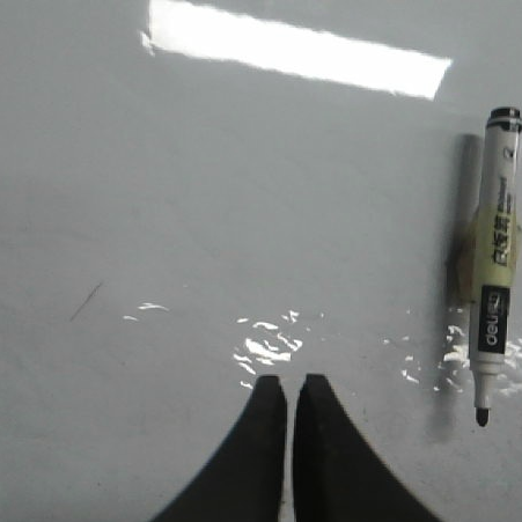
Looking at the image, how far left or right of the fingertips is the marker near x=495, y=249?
right by 86 millimetres

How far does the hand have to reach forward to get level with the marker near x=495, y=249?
approximately 126 millimetres

